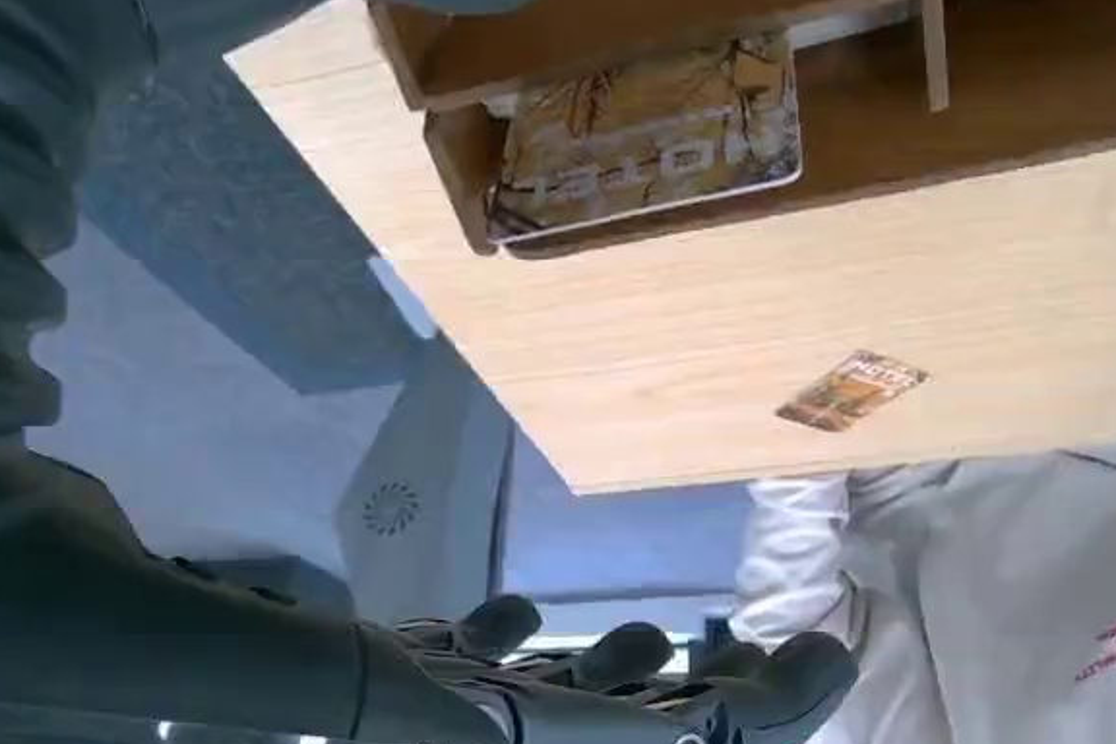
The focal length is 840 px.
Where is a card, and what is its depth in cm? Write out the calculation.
Position in the image: (651, 140)
Endpoints: (500, 165), (795, 101)
Apparent size = sqrt((795 - 500)^2 + (165 - 101)^2) = 302 px
Real size: about 5.3 cm
Depth = focal length * real size / apparent size = 840 * 5.3 / 302 = 14.7 cm
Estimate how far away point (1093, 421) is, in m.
0.543
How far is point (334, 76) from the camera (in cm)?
30.9
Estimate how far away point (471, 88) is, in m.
0.166
